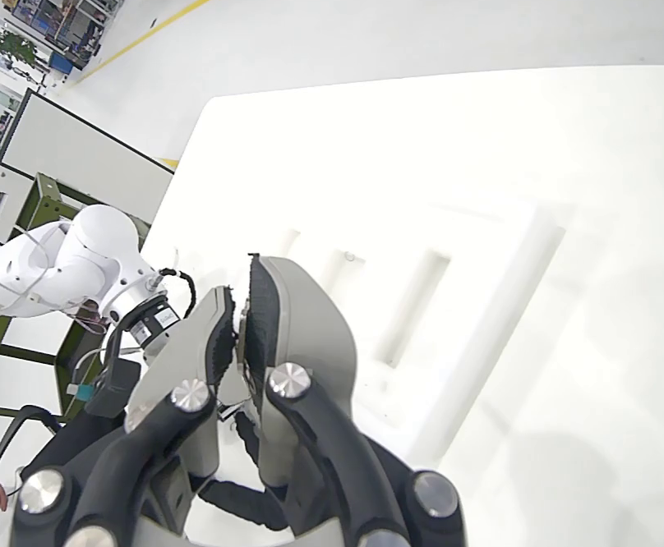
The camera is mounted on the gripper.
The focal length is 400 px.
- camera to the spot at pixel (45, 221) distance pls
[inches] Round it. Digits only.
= 34
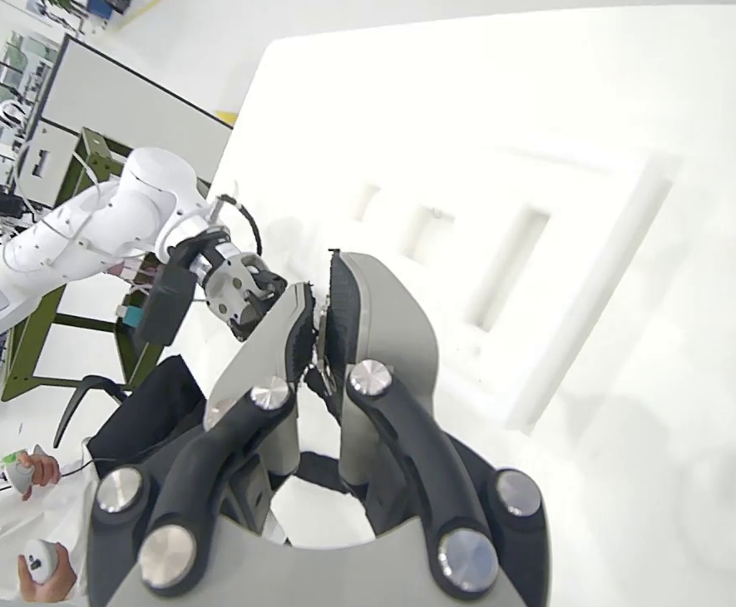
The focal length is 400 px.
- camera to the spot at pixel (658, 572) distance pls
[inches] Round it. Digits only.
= 10
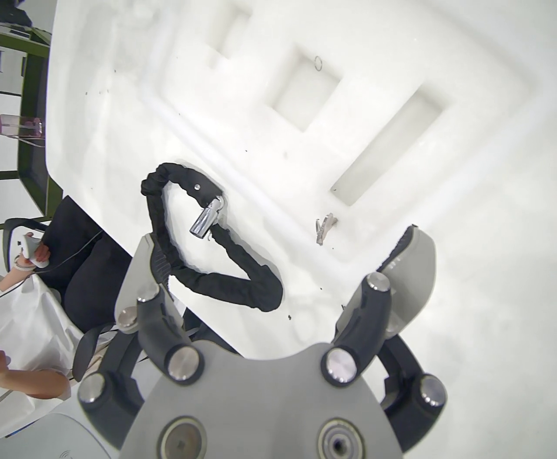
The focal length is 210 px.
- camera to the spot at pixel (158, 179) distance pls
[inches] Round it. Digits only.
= 11
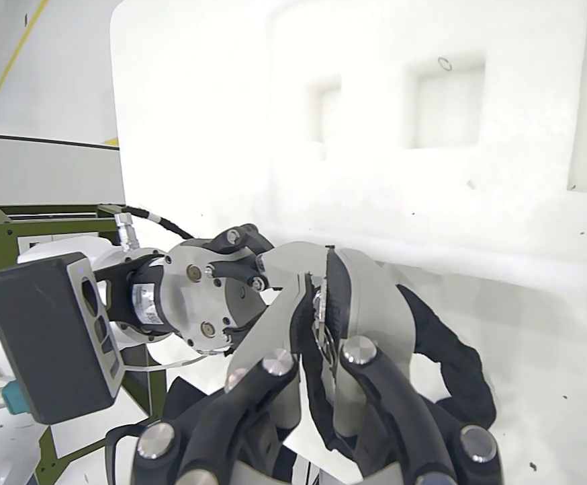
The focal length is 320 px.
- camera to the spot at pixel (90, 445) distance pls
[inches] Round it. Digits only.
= 35
